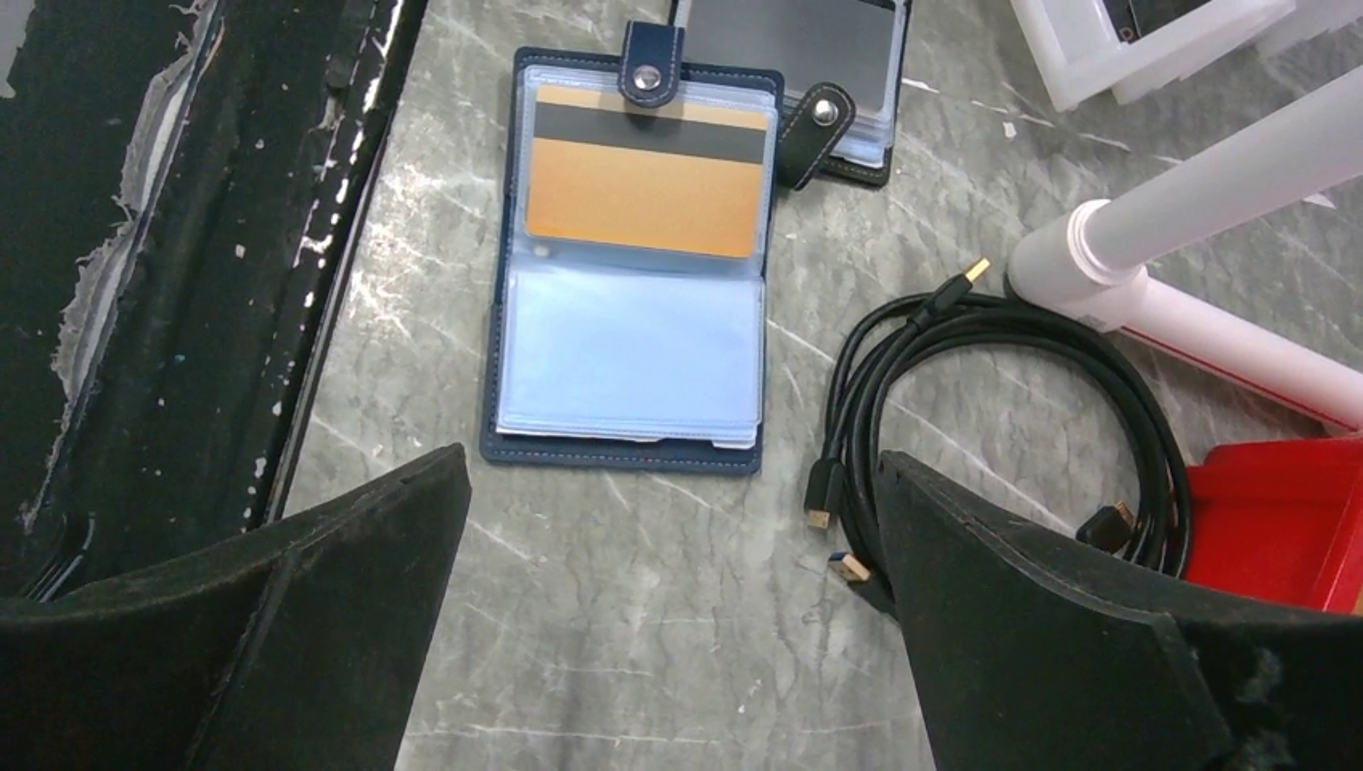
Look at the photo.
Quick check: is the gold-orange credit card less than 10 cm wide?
yes

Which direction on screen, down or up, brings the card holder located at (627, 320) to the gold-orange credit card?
up

